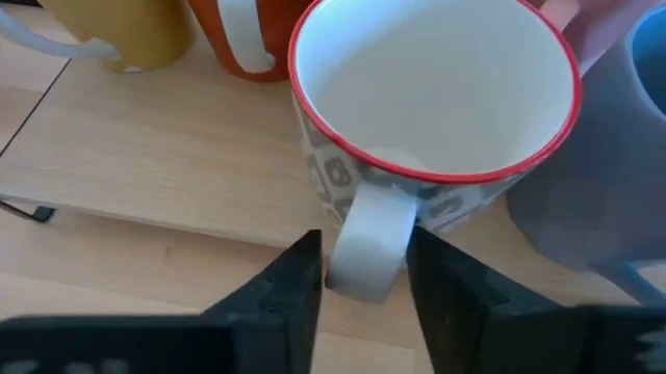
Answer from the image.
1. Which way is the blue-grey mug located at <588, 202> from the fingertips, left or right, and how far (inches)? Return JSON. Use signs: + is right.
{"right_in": 3.4}
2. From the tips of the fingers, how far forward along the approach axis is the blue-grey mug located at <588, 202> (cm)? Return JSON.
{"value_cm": 2.4}
